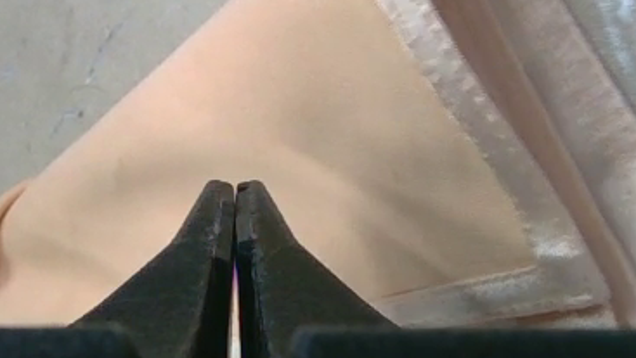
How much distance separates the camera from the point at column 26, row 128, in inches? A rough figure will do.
11
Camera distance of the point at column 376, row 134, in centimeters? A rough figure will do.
15
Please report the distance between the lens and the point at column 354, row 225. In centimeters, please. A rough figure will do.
16
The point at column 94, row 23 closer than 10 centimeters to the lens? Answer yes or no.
no
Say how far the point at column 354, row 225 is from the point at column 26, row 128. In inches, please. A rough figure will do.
7
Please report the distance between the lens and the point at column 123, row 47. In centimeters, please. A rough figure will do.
23
